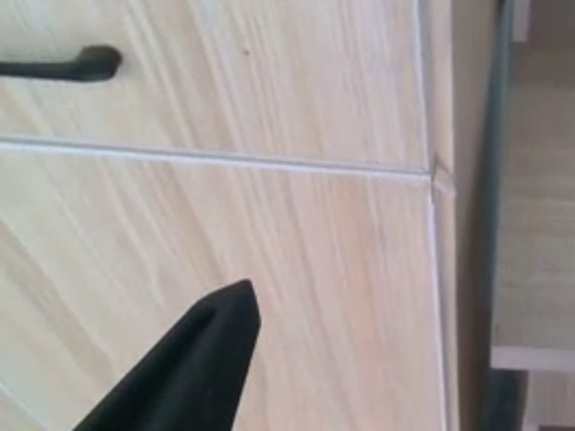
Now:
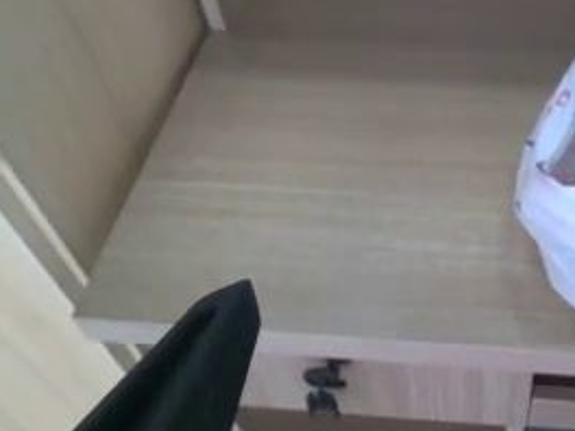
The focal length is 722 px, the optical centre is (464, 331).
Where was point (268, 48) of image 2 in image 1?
out of view
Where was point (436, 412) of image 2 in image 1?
out of view
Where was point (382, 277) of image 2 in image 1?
out of view
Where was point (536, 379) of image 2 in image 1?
out of view
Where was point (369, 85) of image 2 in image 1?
out of view
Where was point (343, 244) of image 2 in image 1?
out of view
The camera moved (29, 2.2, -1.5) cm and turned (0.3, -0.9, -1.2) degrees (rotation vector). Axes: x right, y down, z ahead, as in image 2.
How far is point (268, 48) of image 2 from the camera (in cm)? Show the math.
In image 1: out of view, so can't triangulate
Estimated depth: about 64.1 cm
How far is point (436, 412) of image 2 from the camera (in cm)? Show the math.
In image 1: out of view, so can't triangulate
Estimated depth: about 58.5 cm
